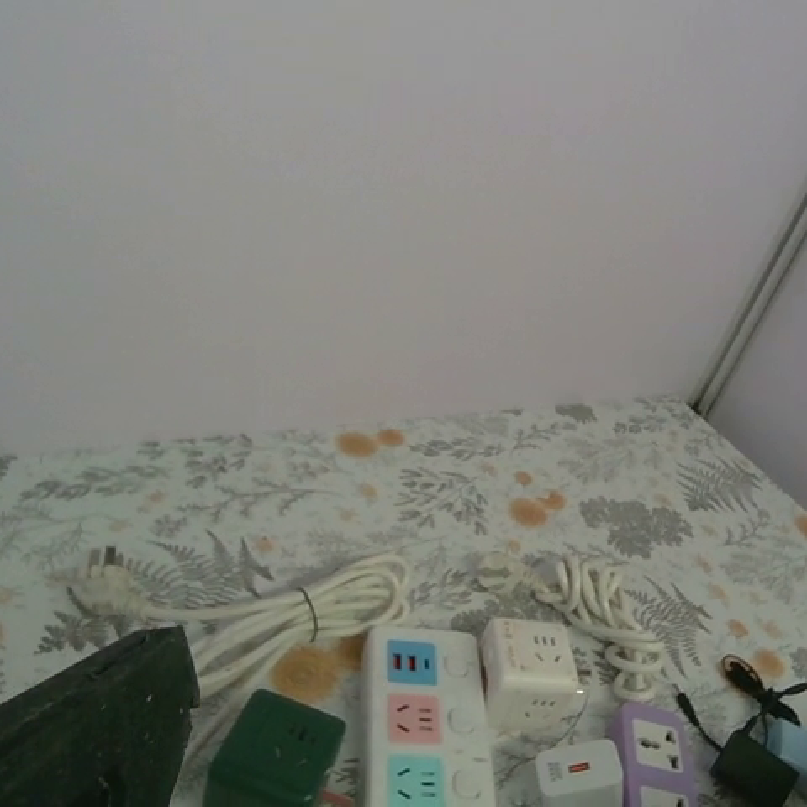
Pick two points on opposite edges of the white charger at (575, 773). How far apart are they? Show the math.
Actual size ≈ 5.2 cm
Edges: (537, 773), (622, 773)
Size in pixels = 622 − 537 = 85 px
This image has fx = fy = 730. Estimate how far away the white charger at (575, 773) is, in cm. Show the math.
Depth = focal length × actual size / size in pixels = 730 × 5.2 / 85 = 44.7 cm
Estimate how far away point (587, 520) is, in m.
0.732
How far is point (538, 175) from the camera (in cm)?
67.7
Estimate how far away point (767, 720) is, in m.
0.575
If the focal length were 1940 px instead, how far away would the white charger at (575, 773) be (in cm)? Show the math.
Depth = focal length × actual size / size in pixels = 1940 × 5.2 / 85 = 118.7 cm
